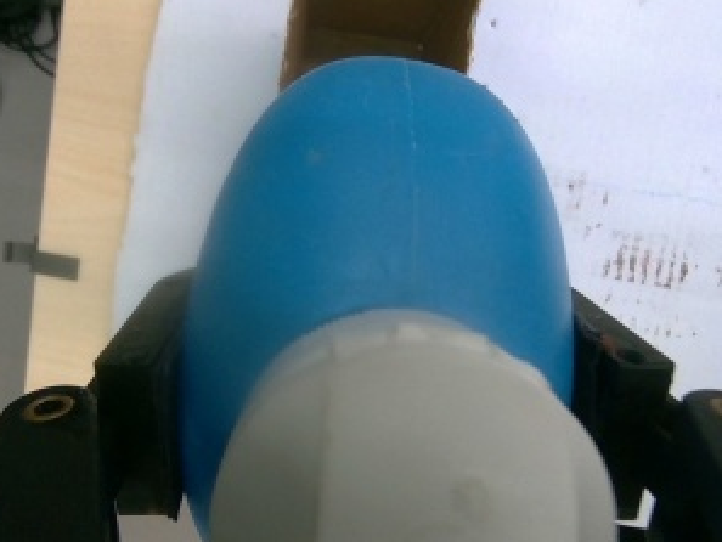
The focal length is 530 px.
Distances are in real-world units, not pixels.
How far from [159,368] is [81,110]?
461mm

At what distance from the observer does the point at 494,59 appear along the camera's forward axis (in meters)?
0.45

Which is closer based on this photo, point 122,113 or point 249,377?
point 249,377

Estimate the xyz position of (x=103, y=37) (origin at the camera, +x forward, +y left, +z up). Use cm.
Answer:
(43.7, 22.5, 20.4)

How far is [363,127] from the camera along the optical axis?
0.08m

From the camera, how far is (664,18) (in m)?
0.46

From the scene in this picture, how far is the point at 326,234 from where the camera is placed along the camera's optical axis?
0.07m

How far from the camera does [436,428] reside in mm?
51

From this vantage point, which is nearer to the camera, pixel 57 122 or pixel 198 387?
pixel 198 387

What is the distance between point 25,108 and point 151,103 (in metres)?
0.87

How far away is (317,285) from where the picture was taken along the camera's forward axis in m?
0.07

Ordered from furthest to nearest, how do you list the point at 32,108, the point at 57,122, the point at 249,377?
the point at 32,108 > the point at 57,122 > the point at 249,377

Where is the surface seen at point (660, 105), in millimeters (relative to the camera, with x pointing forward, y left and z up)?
(466, -247, 138)

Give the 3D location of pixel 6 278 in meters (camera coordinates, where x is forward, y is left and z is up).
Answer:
(1.123, 0.812, -0.017)

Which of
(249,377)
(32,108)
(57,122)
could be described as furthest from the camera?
(32,108)

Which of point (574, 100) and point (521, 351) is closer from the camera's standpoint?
point (521, 351)

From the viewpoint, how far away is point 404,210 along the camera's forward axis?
0.236 feet

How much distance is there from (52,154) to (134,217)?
9.8 cm

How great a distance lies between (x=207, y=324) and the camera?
74mm

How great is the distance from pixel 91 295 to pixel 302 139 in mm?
458

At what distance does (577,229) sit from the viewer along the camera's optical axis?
474 millimetres

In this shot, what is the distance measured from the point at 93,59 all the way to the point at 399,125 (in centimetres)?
46.4

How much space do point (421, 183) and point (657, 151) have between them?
472 mm
